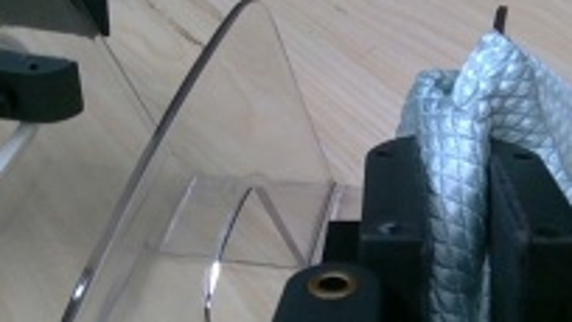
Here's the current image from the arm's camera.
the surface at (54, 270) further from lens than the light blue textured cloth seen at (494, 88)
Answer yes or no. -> yes
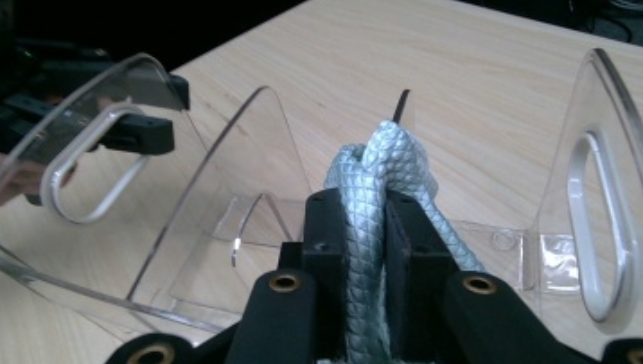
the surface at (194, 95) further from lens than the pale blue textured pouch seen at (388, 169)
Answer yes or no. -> yes
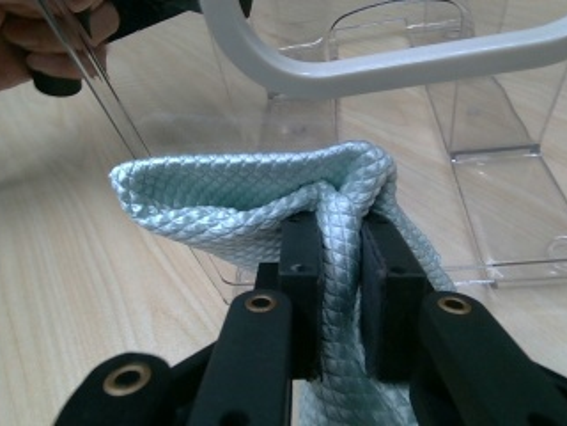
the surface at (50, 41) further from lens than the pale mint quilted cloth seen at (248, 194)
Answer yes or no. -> yes
